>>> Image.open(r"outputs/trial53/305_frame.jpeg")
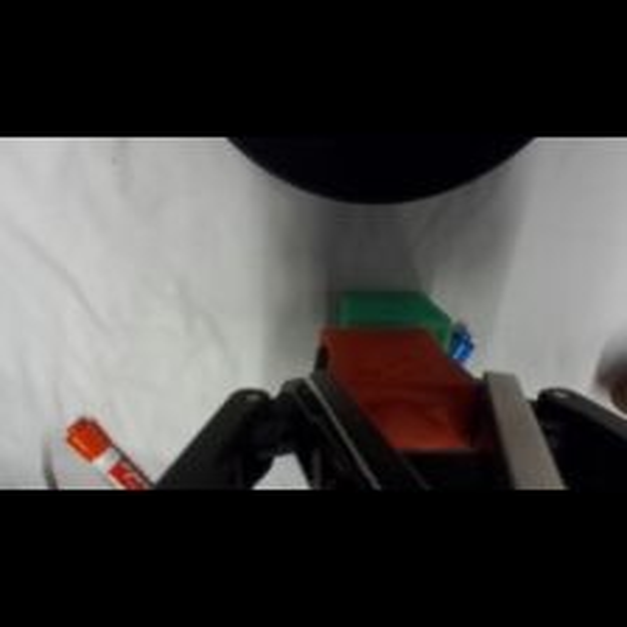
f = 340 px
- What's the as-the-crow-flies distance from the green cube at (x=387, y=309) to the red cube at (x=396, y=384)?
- approximately 0.078 m
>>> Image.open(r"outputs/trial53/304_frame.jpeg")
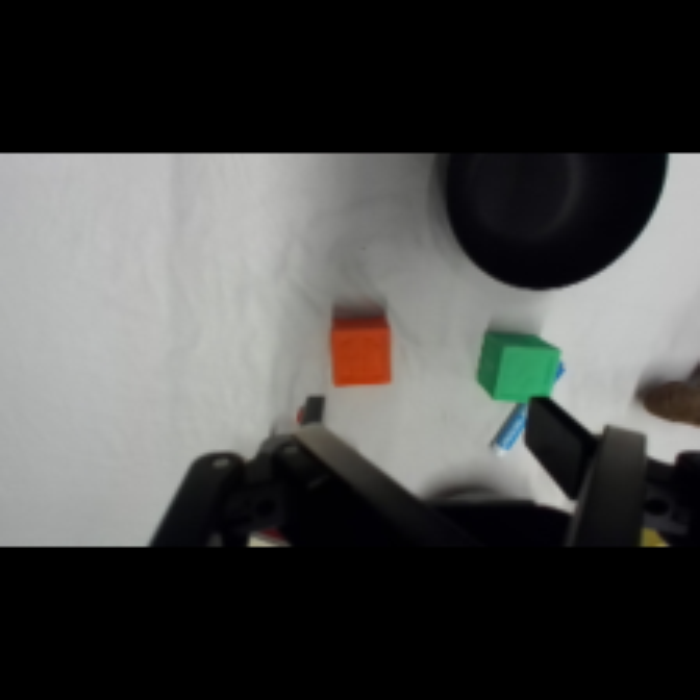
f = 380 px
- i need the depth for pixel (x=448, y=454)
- approximately 0.445 m
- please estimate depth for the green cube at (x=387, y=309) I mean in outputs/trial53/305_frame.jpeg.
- approximately 0.190 m
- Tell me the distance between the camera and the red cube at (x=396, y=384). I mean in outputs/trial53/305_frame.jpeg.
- approximately 0.118 m
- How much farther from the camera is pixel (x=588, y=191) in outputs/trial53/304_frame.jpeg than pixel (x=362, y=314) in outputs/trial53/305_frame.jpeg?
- 0.166 m
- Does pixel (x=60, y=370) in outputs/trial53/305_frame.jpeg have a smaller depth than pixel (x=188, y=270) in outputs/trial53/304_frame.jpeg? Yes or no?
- yes
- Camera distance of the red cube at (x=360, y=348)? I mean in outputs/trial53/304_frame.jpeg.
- approximately 0.355 m
